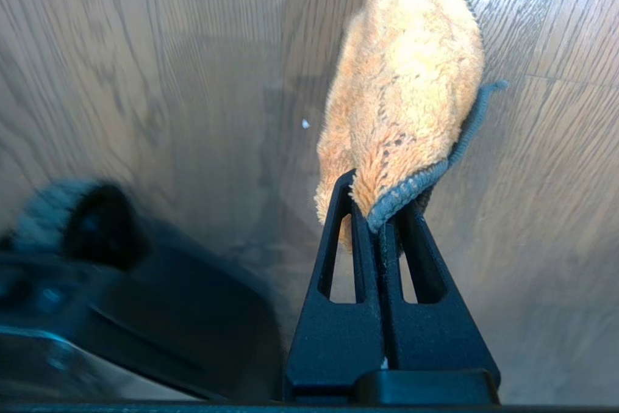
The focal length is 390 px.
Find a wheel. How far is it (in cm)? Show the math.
Position in the image: (77, 224)
Opposite edges: (24, 210), (140, 229)
Span in the image = √((140 − 24)² + (229 − 210)²) = 118 px
Real span ≈ 15.0 cm
Distance = focal length × real span ÷ span in the image = 390 × 15.0 ÷ 118 = 49.6 cm
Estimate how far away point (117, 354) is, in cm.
34.8
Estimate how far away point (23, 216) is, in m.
0.45
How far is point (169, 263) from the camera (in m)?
0.56
